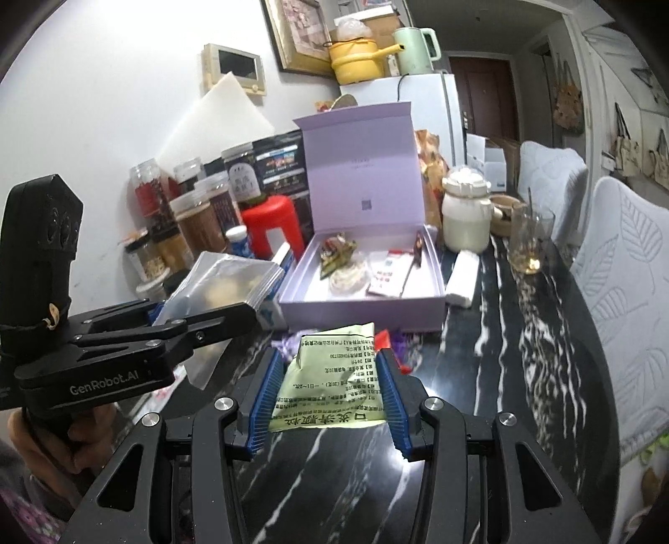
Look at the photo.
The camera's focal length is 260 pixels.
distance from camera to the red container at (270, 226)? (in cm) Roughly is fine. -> 42 cm
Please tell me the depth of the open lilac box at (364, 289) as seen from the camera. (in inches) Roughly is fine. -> 17 in
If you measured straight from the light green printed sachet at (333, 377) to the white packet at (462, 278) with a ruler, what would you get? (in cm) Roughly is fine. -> 34 cm
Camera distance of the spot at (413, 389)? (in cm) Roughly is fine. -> 9 cm
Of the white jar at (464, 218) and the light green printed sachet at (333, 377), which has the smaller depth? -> the light green printed sachet
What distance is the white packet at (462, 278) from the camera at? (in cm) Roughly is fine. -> 36 cm
